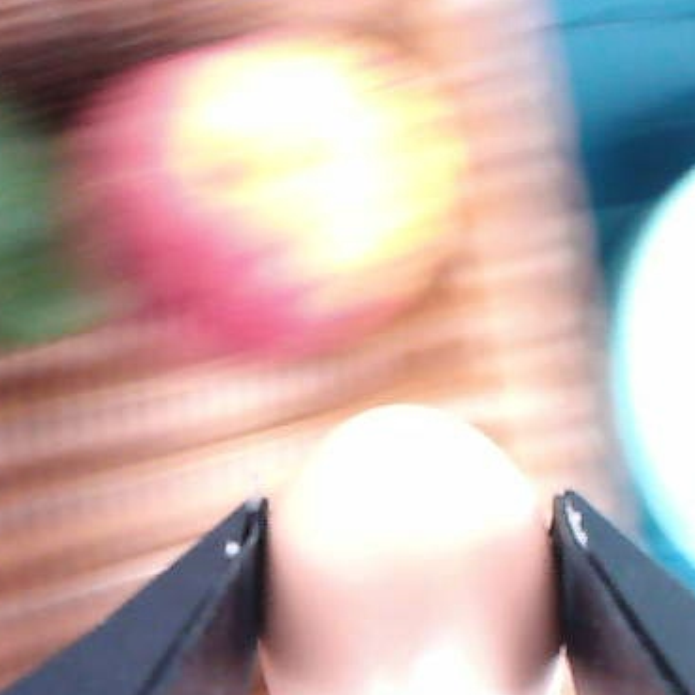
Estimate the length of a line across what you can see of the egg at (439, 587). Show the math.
Real size ≈ 3.7 cm
Opposite edges: (268, 587), (554, 587)
Apparent size = 554 - 268 = 286 px
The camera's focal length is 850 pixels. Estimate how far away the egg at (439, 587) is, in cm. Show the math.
Distance from the camera = focal length * real size / apparent size = 850 * 3.7 / 286 = 11.0 cm
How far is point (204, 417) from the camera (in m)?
0.230
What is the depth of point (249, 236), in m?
0.169
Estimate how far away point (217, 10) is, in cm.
21.3
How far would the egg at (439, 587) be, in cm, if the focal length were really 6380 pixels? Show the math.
Distance from the camera = focal length * real size / apparent size = 6380 * 3.7 / 286 = 82.5 cm
